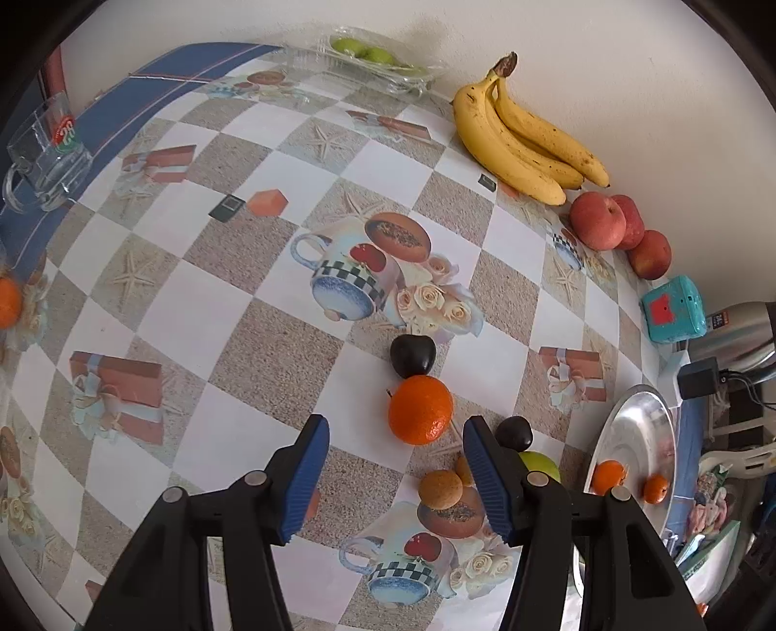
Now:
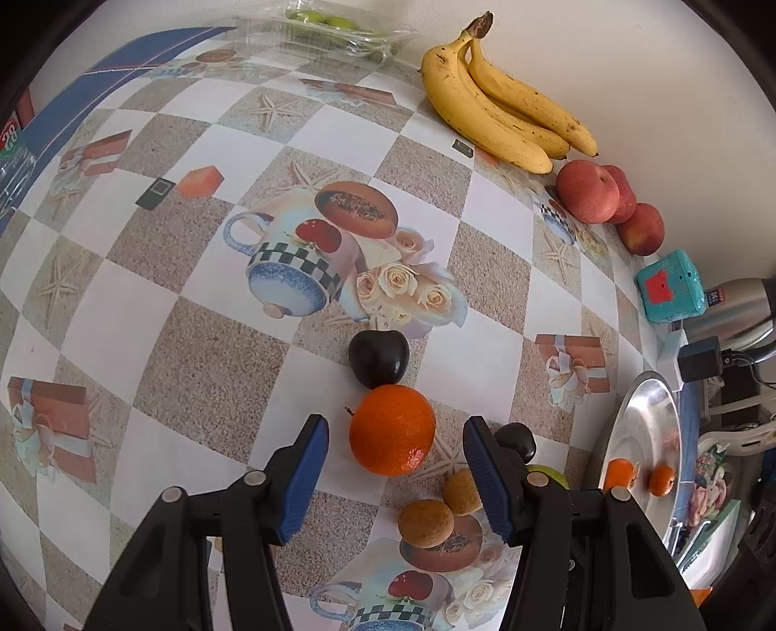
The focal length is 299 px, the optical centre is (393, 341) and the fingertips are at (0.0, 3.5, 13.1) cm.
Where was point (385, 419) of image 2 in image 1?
[415, 402]
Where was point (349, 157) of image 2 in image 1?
[392, 191]
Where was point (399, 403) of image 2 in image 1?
[426, 390]
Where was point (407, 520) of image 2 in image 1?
[426, 484]
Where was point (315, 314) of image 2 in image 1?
[364, 319]
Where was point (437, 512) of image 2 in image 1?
[450, 479]
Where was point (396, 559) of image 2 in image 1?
[413, 521]
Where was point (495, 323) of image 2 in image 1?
[506, 336]
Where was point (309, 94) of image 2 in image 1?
[356, 128]
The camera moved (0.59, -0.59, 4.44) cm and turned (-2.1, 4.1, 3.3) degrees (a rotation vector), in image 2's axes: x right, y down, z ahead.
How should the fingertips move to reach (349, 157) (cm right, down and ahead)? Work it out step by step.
Same point in image 1: (392, 191)
Lens distortion: too large to triangulate
Estimated depth ~ 17.5 cm
Right of the camera ~ -3.0 cm
Down from the camera ~ -12.6 cm
From the fingertips = (right, down, depth) - fingertips = (-3.0, -12.6, 17.5) - (0.0, 3.5, 13.1) = (-3.0, -16.1, 4.4) cm
Is that point where the fingertips would close? no
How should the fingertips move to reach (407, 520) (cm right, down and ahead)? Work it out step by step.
Same point in image 1: (426, 484)
Lens distortion: too large to triangulate
Estimated depth ~ 12.1 cm
Right of the camera ~ 0.7 cm
Down from the camera ~ 8.3 cm
From the fingertips = (right, down, depth) - fingertips = (0.7, 8.3, 12.1) - (0.0, 3.5, 13.1) = (0.7, 4.8, -1.0) cm
Is that point where the fingertips would close? no
